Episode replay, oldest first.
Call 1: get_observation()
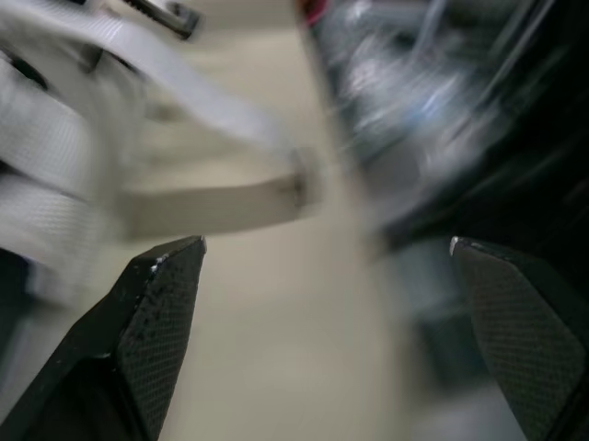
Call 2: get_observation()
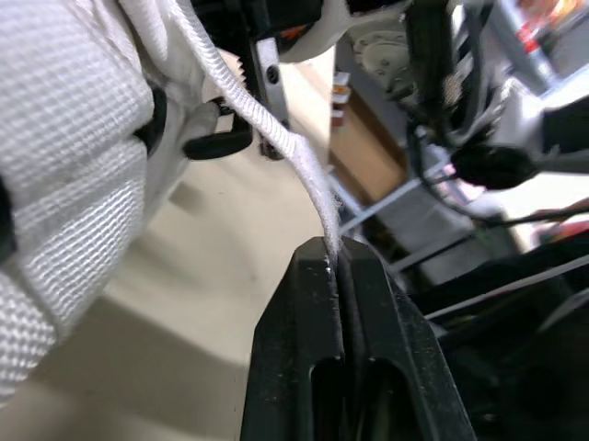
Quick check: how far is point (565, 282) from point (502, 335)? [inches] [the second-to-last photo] 0.7 in
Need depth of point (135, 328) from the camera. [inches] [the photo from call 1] 2.4 in
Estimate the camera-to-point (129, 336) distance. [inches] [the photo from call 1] 2.3 in
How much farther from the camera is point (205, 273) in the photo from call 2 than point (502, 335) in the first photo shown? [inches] 2.2 in
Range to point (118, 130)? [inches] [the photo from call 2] 2.4 in
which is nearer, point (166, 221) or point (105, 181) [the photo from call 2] point (105, 181)
